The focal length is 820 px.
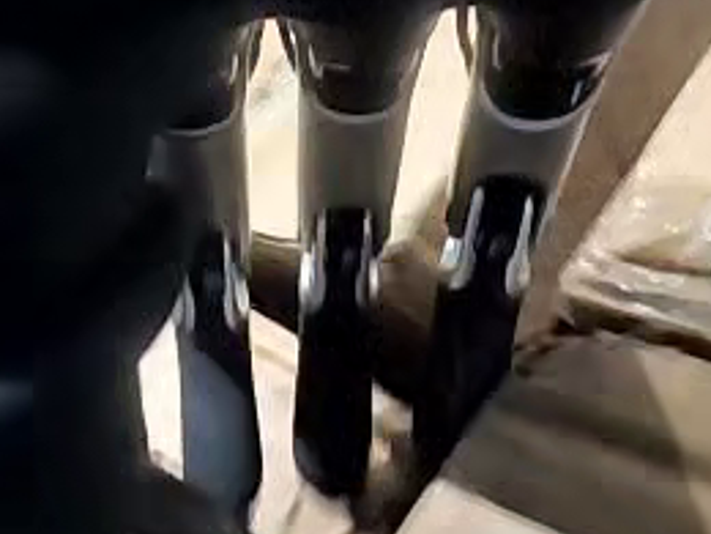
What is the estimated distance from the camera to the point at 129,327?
2.58 inches

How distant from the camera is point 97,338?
0.208 feet

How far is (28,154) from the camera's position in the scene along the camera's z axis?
0.053 meters

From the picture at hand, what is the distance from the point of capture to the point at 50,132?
0.176 feet

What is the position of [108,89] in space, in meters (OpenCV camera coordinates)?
(-0.016, -0.011, 0.055)

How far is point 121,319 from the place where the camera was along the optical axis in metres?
0.065

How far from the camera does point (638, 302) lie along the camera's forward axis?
118mm

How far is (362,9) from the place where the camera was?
0.220ft

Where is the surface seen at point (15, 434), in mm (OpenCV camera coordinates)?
(-27, 13, 62)

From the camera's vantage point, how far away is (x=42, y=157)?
0.178 feet

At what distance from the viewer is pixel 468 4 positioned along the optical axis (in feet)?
0.231

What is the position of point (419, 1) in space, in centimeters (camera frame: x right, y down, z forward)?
(0.4, -1.9, 6.8)
